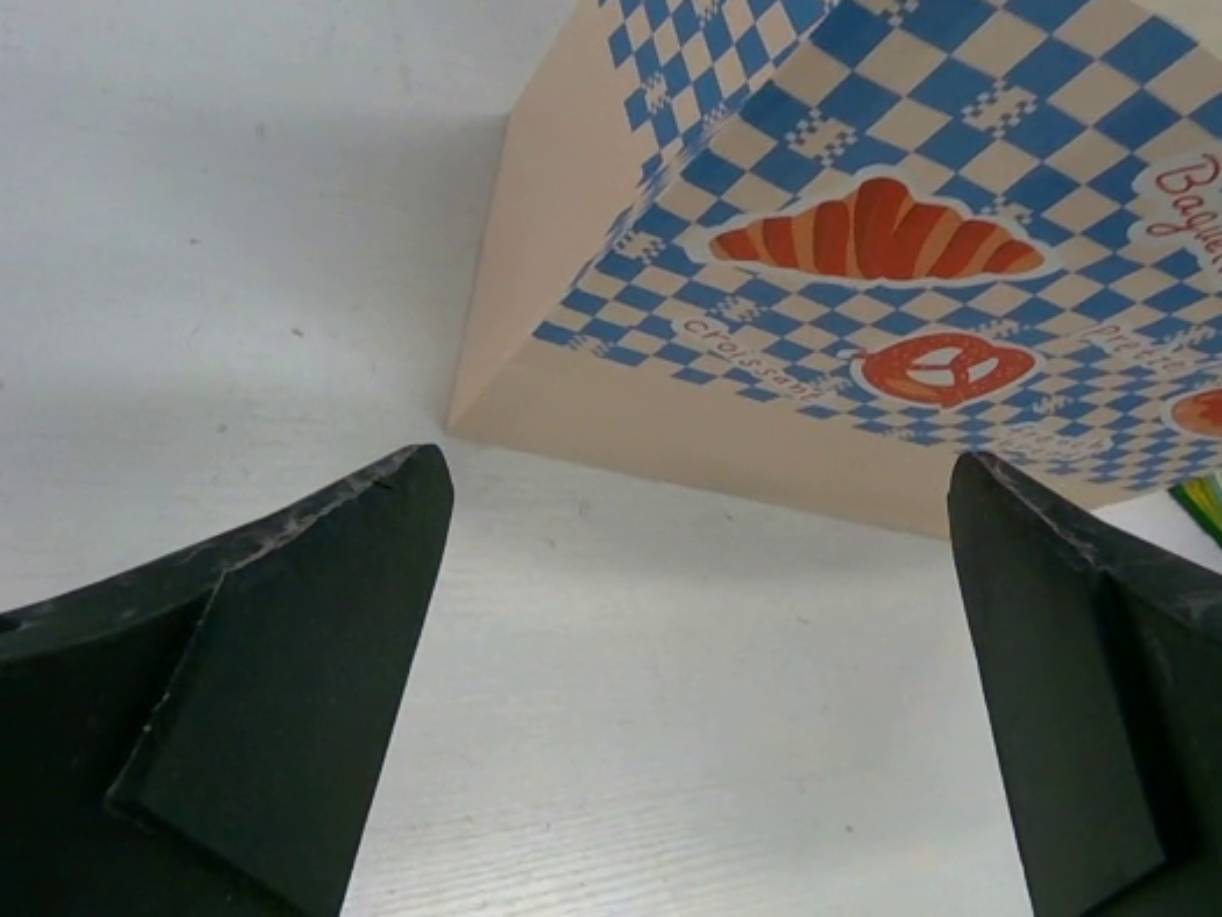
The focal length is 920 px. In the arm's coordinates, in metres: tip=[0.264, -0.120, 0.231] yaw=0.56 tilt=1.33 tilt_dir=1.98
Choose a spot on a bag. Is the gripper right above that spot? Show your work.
Bag: pixel (901, 171)
Spot straight below the gripper: (397, 622)
Error right in the image ≈ 0.040 m
Error up in the image ≈ 0.066 m
Image right, in the arm's axes = (cos(yaw), sin(yaw)) = (cos(0.56), sin(0.56)) = (0.847, 0.531)
Image up, in the arm's axes = (-sin(yaw), cos(yaw)) = (-0.531, 0.847)
Move = error right × image right + error up × image up = 0.040 × (0.847, 0.531) + 0.066 × (-0.531, 0.847) = (-0.001, 0.077) m
New position = tip + move = (0.264, -0.120) + (-0.001, 0.077) = (0.263, -0.043) m
Length of the move = √((-0.001)² + 0.077²) = 0.077 m
Lined up (within 0.02 m)? 0.077 ≥ 0.02, so no
